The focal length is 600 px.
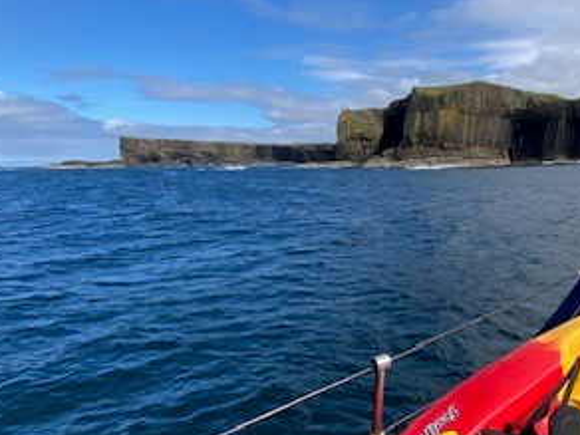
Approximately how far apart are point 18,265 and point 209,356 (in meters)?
14.4

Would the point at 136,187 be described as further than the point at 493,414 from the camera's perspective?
Yes

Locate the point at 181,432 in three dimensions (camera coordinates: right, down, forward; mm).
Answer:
(-1469, 3038, 8569)

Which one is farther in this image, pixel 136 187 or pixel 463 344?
pixel 136 187

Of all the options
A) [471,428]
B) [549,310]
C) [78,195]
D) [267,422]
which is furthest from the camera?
[78,195]

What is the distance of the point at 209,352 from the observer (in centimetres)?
1172

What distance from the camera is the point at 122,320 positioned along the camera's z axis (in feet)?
47.9

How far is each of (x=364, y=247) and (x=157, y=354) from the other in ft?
43.2

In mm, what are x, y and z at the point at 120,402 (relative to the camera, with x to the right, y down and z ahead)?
(-2579, 2931, 9769)

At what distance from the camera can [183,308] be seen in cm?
1520

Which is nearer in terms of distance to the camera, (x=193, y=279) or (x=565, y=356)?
(x=565, y=356)

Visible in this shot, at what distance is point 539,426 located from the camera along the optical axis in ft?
10.7

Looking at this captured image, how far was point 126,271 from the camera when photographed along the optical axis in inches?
824

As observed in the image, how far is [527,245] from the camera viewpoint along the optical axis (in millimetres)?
22302

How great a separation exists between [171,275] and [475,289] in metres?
9.61

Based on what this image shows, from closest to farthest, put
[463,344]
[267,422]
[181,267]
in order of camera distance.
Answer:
[267,422] → [463,344] → [181,267]

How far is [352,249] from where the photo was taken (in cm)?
2338

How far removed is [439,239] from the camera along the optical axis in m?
24.9

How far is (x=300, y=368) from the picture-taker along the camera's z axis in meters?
10.4

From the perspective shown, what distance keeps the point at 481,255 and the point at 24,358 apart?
46.8 ft

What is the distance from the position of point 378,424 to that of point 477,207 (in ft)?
127

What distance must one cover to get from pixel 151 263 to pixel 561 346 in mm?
19740

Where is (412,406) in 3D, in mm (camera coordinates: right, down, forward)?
(1816, 2823, 8520)
